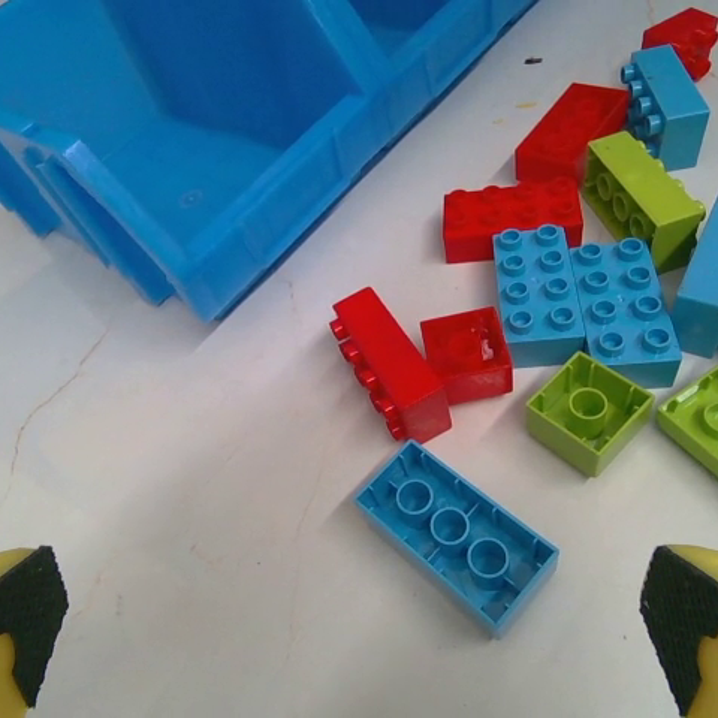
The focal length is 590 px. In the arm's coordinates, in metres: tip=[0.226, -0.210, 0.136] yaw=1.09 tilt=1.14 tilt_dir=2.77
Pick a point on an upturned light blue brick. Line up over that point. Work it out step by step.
Upturned light blue brick: at (458, 534)
Where the gripper would land: (440, 700)
Error right in the image ~ 0.013 m
Error up in the image ~ 0.046 m
Image right, in the arm's axes = (cos(yaw), sin(yaw)) = (cos(1.09), sin(1.09)) = (0.462, 0.887)
Image up, in the arm's axes = (-sin(yaw), cos(yaw)) = (-0.887, 0.462)
Move = error right * image right + error up * image up = 0.013 * (0.462, 0.887) + 0.046 * (-0.887, 0.462) = (-0.035, 0.033) m
New position = tip + move = (0.226, -0.210) + (-0.035, 0.033) = (0.191, -0.177) m
Length of the move = sqrt((-0.035)**2 + 0.033**2) = 0.048 m
Lined up before the move (within 0.02 m)? 0.048 >= 0.02, so no
